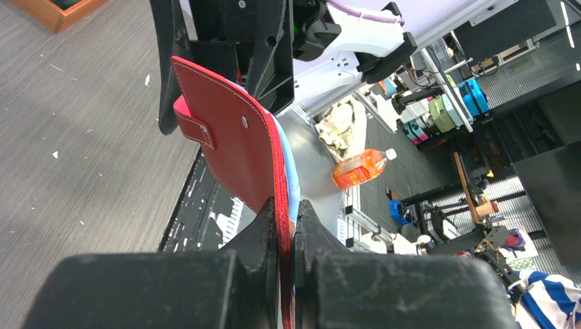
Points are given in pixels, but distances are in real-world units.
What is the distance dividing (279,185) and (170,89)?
0.570ft

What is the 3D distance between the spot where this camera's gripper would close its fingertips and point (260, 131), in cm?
3.7

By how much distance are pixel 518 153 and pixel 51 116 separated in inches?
220.83

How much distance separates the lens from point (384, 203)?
326.5 cm

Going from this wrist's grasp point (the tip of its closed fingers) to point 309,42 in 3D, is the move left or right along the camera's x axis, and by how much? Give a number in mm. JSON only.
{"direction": "right", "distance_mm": 26}

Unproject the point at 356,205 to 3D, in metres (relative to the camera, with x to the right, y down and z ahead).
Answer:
(0.223, 0.131, 0.995)

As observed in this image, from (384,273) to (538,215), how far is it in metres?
4.314

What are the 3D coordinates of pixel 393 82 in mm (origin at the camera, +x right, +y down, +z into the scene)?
(492, -398, 1403)

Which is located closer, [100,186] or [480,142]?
[100,186]

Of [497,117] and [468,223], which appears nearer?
[468,223]

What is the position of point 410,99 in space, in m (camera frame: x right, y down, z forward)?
(0.603, -0.339, 1.485)

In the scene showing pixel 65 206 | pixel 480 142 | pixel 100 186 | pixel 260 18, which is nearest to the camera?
pixel 260 18

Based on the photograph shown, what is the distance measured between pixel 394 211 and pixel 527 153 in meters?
2.768

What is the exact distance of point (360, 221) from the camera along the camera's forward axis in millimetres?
970

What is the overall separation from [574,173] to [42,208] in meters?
4.617

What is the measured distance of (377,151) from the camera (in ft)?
2.963

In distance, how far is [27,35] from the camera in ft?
1.507

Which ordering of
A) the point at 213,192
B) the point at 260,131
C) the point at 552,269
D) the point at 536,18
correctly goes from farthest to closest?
1. the point at 552,269
2. the point at 536,18
3. the point at 213,192
4. the point at 260,131

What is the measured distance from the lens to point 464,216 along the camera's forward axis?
12.095ft

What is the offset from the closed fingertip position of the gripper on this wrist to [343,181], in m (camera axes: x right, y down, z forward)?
(0.173, 0.030, 0.798)

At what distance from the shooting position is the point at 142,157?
521mm

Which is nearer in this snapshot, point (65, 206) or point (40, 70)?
point (65, 206)

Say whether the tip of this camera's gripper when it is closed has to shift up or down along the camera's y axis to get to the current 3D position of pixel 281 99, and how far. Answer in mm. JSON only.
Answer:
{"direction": "up", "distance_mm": 81}

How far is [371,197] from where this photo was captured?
309.2cm

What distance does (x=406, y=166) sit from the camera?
14.336ft

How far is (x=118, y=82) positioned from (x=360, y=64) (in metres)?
0.456

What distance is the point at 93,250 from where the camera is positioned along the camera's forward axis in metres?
0.413
